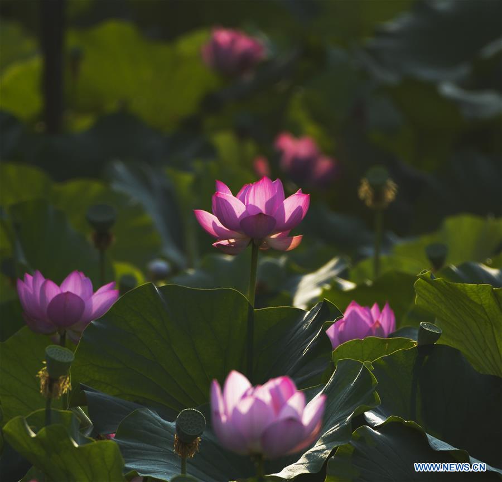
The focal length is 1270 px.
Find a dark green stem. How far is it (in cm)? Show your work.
Pixel: (252, 311)
Endpoints: (250, 379), (253, 242)
Apparent size = √((253 - 250)² + (379 - 242)²) = 137 px
Physical size ≈ 21.6 cm
Depth = focal length × physical size / apparent size = 1270 × 21.6 / 137 = 200.2 cm
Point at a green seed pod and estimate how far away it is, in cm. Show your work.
Pixel: (58, 360)
Endpoints: (57, 377), (58, 345)
Apparent size = √((58 - 57)² + (377 - 345)²) = 32 px
Physical size ≈ 4.4 cm
Depth = focal length × physical size / apparent size = 1270 × 4.4 / 32 = 174.6 cm
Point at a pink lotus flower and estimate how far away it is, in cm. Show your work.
Pixel: (264, 416)
Endpoints: (211, 407), (321, 425)
Apparent size = √((321 - 211)² + (425 - 407)²) = 111 px
Physical size ≈ 14.1 cm
Depth = focal length × physical size / apparent size = 1270 × 14.1 / 111 = 161.3 cm
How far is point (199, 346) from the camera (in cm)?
199.1
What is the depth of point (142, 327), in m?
1.983
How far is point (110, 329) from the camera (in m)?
1.972
